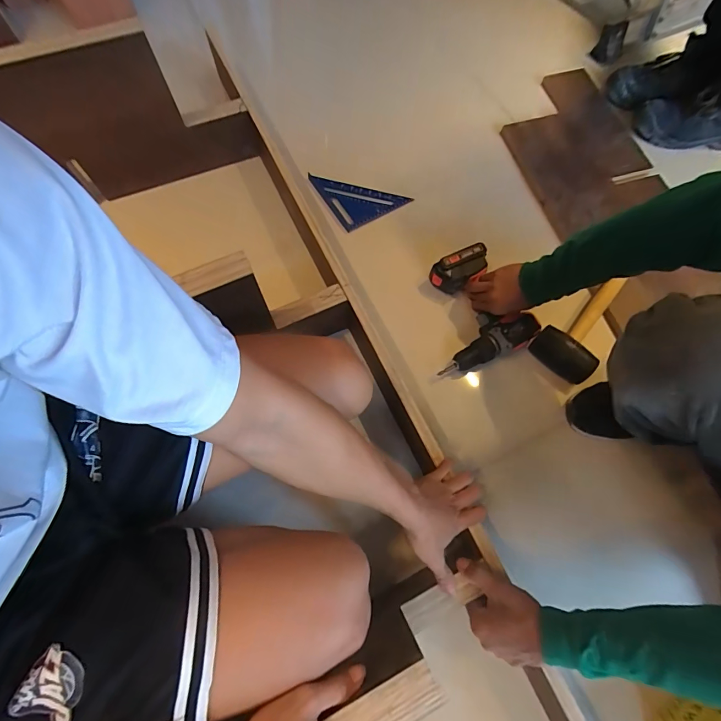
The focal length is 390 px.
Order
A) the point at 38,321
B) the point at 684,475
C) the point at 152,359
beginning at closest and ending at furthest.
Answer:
the point at 38,321 → the point at 152,359 → the point at 684,475

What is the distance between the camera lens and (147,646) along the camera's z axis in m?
0.309

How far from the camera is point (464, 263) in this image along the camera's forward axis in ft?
2.514

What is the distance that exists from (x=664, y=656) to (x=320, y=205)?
90.9cm

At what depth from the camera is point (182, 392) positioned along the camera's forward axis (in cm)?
25.4

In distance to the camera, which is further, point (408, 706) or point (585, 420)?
point (585, 420)

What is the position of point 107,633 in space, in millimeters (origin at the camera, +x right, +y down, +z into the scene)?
(-202, 217, 310)

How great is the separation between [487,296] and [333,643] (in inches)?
23.09

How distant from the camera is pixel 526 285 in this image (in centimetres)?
66.1

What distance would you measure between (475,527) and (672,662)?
0.777 feet

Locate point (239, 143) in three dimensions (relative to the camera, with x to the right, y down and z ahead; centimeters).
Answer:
(-26.5, -47.6, 85.5)

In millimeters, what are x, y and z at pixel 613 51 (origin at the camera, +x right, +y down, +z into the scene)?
(619, -756, 954)

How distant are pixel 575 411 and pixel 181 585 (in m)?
0.695

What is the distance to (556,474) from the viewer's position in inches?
28.18

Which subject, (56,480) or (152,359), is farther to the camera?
(56,480)

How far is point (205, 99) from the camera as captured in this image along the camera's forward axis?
1377 mm

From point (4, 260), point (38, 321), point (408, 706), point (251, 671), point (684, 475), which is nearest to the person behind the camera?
point (4, 260)

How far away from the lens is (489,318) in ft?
2.461

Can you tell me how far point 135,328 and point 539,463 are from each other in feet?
2.336

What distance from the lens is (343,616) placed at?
347mm

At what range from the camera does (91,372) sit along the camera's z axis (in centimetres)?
22.1

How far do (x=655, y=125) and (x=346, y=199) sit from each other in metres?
0.725

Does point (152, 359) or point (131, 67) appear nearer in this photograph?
point (152, 359)
